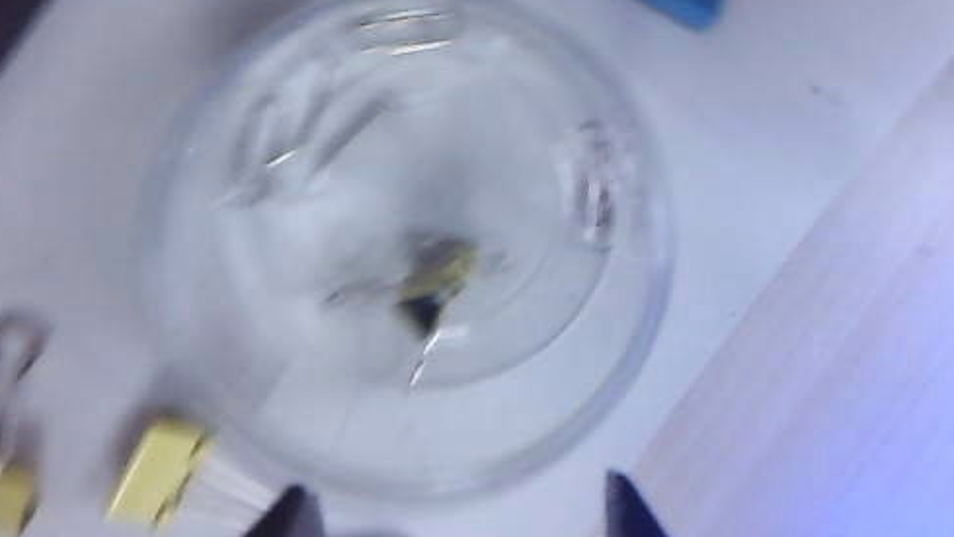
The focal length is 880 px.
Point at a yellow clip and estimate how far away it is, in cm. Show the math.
Pixel: (174, 446)
Endpoints: (129, 458), (184, 488)
Span in the image = √((184 - 129)² + (488 - 458)²) = 63 px
Real span ≈ 1.5 cm
Depth = focal length × real span / span in the image = 880 × 1.5 / 63 = 21.0 cm
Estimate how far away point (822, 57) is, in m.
0.236
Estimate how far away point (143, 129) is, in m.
0.220
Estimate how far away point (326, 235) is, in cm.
22.5
